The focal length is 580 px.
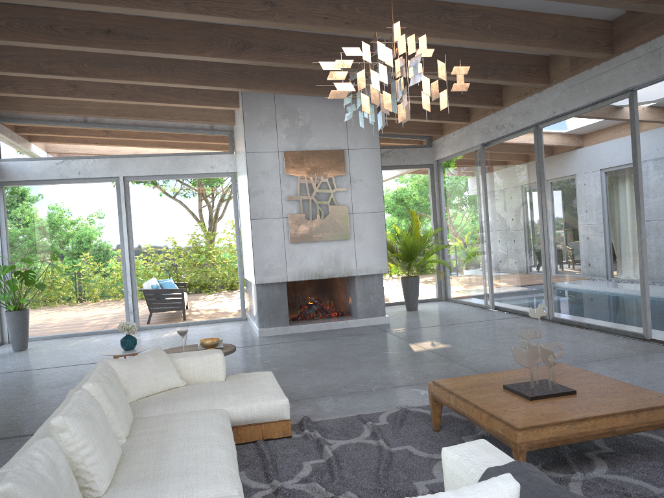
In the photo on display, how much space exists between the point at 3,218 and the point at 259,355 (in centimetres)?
553

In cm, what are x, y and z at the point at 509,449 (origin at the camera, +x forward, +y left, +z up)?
(345, -106, -120)

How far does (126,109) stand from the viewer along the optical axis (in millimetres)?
9443

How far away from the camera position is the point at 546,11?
607 cm

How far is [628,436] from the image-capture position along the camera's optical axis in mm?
3512

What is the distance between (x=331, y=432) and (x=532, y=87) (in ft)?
19.2

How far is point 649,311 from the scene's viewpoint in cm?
630

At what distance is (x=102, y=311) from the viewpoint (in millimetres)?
9899

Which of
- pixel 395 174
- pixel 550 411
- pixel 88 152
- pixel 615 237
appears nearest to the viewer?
pixel 550 411

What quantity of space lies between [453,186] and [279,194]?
372 cm

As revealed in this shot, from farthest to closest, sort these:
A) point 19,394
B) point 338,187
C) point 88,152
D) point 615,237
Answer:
point 88,152 → point 338,187 → point 615,237 → point 19,394

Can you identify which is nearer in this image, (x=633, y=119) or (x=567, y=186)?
(x=633, y=119)

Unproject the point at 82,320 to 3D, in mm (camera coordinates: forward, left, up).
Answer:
(9827, 4261, -1225)

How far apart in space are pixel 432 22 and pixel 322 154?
3087mm

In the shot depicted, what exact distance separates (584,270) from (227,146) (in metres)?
6.32

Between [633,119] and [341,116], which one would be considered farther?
[341,116]

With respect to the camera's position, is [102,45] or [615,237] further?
[615,237]

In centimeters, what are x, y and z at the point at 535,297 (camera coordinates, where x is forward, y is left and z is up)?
(838, -297, -71)

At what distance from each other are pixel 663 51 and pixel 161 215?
780cm

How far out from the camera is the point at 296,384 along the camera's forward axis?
5.40 m

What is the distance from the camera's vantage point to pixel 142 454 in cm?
289

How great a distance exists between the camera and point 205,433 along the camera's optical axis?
3169 mm

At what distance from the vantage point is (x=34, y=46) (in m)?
6.15
